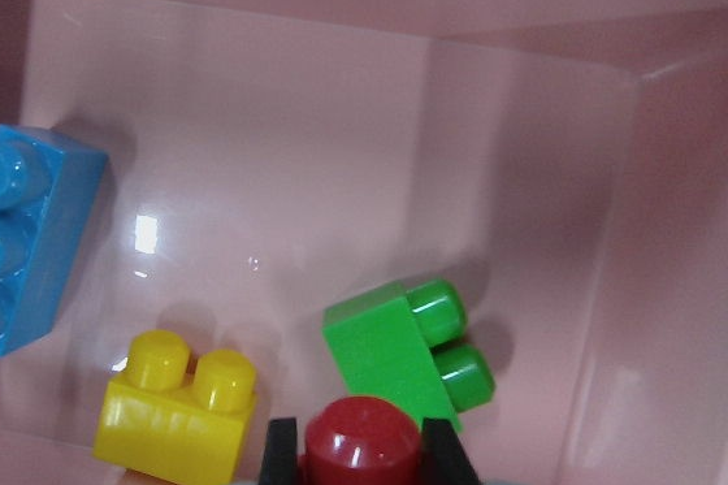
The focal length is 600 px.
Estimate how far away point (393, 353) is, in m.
0.248
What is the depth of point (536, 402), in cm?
27.9
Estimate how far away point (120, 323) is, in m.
0.292
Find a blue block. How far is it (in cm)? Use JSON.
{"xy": [33, 178], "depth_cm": 23.5}
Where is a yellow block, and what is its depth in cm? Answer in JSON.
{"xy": [172, 425], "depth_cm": 26.4}
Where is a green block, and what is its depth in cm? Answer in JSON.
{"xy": [382, 334], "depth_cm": 24.8}
